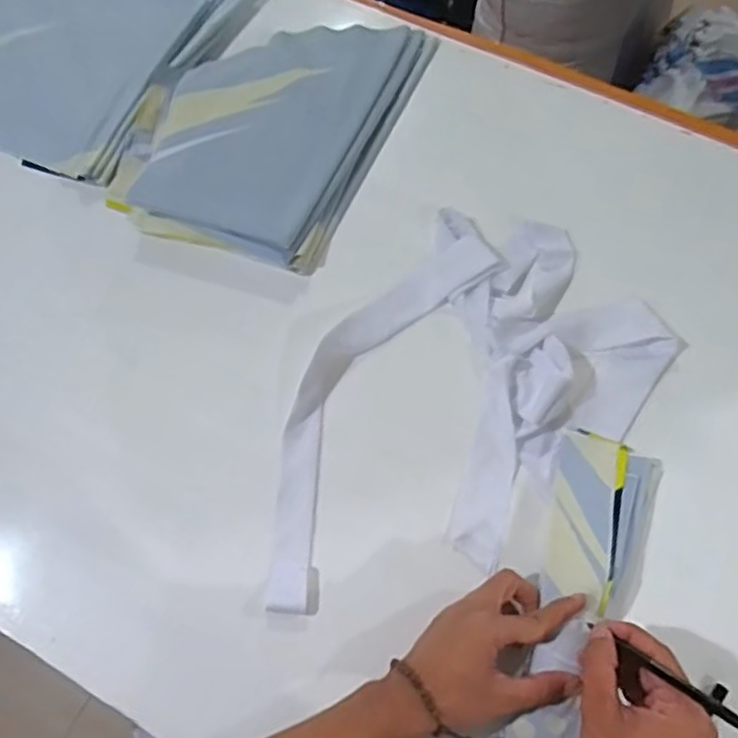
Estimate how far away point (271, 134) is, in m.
0.710
